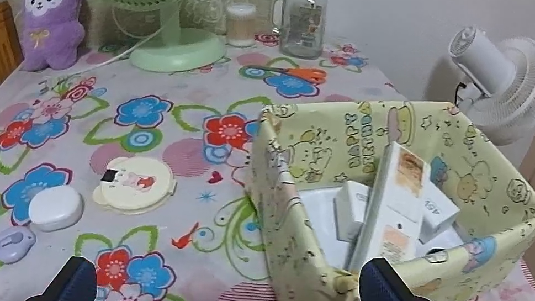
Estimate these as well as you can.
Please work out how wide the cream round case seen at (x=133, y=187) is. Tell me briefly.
The cream round case seen at (x=133, y=187) measures 8.0 cm across.
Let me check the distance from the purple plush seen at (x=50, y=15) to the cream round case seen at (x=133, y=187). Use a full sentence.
From the purple plush seen at (x=50, y=15) to the cream round case seen at (x=133, y=187) it is 42.2 cm.
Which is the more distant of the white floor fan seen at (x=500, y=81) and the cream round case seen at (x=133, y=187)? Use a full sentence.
For the white floor fan seen at (x=500, y=81) versus the cream round case seen at (x=133, y=187), the deeper object is the white floor fan.
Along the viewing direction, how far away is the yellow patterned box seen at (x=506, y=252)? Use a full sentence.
The distance from the camera to the yellow patterned box seen at (x=506, y=252) comes out to 15.6 cm.
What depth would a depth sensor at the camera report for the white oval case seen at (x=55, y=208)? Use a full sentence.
From the viewpoint of this photo, the white oval case seen at (x=55, y=208) is 28.5 cm away.
